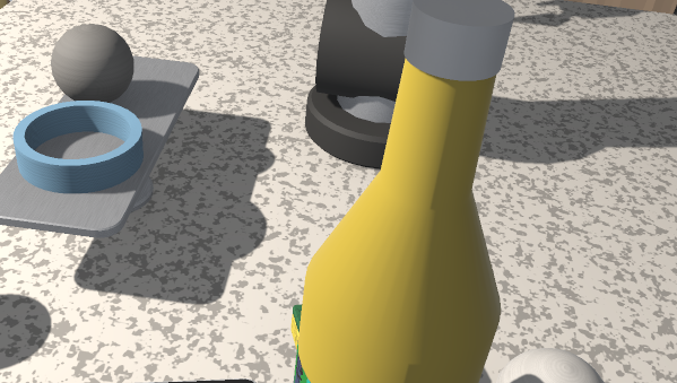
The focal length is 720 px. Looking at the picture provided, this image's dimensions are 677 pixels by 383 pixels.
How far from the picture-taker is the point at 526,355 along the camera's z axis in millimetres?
439

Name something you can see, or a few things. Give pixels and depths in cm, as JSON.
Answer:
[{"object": "bottle", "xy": [408, 259], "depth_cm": 24.6}]

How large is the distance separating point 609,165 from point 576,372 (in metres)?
0.367

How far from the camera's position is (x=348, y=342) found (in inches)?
10.14

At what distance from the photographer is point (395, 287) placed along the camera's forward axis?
9.78 inches

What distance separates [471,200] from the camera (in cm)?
25.2

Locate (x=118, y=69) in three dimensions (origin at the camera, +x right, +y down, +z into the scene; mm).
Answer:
(-176, -98, 566)

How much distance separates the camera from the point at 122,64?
0.569m

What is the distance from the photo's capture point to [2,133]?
2.195 feet

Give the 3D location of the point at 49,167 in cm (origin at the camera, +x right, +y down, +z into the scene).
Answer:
(-19.9, -1.6, 48.4)

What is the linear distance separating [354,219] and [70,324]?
310mm

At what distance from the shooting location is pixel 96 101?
556mm

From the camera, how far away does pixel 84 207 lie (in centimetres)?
48.6

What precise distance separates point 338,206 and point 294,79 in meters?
0.238
